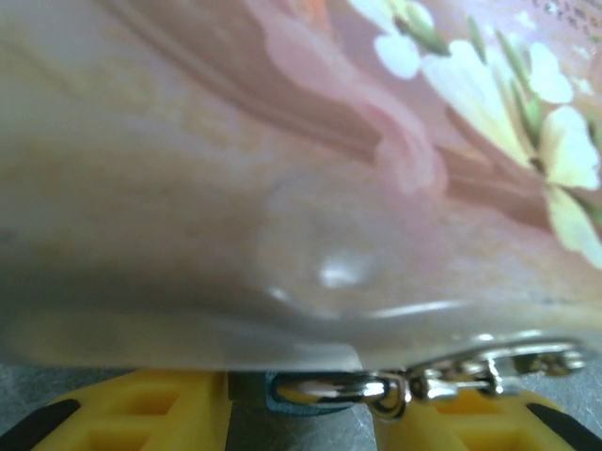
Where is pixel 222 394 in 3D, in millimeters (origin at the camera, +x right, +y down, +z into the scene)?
(-16, 37, 81)

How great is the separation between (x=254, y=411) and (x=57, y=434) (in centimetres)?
5.2

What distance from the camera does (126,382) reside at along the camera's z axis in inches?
2.80

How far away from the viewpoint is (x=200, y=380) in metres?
0.07

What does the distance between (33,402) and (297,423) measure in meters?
0.06

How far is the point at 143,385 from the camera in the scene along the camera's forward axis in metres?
0.07

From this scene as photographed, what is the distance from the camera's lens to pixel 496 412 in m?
0.06

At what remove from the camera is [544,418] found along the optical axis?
5.9cm

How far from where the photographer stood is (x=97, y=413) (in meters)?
0.06

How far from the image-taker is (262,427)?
0.10 metres

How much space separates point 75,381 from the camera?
0.273ft

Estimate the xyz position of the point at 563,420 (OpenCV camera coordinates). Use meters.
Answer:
(0.043, 0.031, 0.059)
